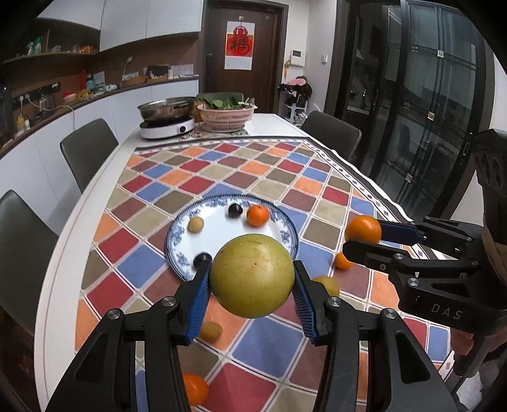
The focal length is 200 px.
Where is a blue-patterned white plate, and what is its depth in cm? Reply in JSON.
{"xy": [183, 245], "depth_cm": 30.0}
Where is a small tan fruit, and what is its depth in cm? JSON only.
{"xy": [210, 332], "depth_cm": 18.9}
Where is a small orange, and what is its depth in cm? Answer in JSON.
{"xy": [363, 228], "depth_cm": 13.5}
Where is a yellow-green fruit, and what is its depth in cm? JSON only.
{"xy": [252, 271], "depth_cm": 8.8}
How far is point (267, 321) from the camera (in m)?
0.224
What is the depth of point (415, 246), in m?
0.335
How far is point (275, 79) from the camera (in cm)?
190.8
